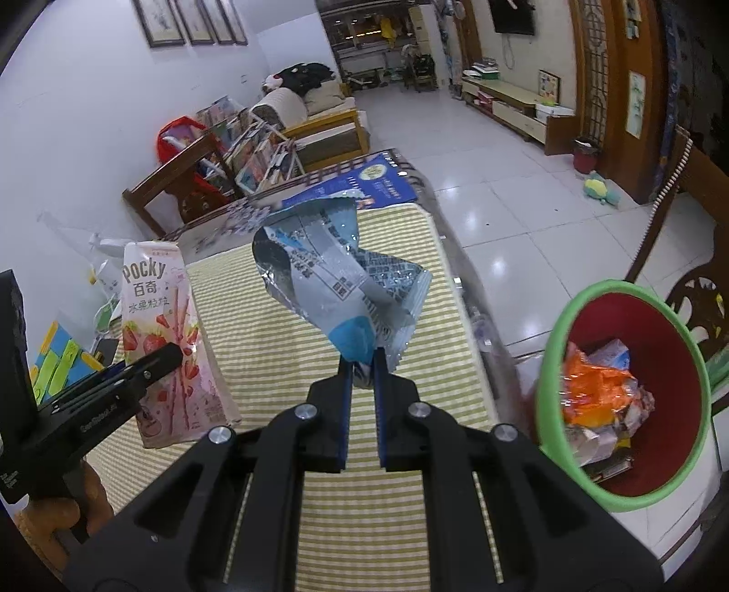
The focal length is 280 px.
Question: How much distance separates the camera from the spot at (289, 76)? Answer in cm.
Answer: That's 246.2 centimetres.

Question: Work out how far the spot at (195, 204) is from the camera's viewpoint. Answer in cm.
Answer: About 90.3 centimetres from the camera.

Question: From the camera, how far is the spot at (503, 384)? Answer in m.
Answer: About 0.247 metres.

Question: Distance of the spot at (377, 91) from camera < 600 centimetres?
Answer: yep

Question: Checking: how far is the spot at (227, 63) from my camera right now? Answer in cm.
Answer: The spot at (227, 63) sits about 150.9 centimetres away.

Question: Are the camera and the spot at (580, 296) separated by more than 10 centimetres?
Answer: yep

